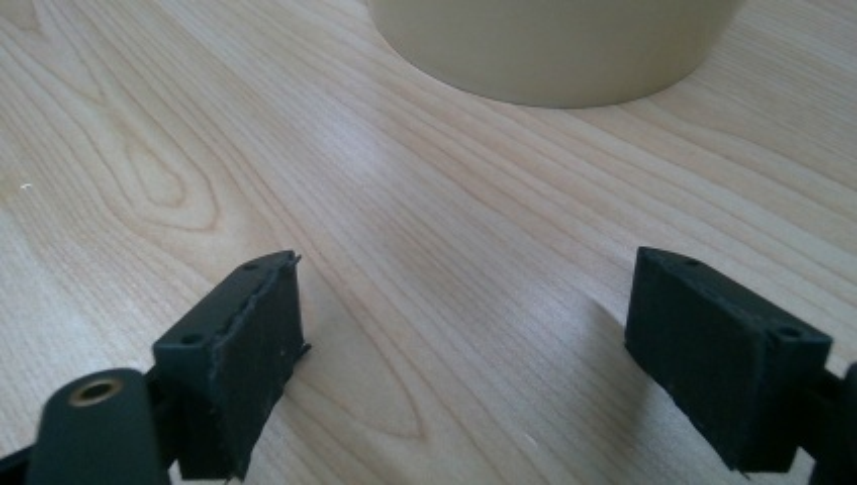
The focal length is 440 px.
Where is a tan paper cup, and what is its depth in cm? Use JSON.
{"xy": [542, 53], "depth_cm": 12.2}
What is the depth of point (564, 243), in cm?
11.5
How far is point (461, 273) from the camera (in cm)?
11.1
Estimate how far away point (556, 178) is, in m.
0.125
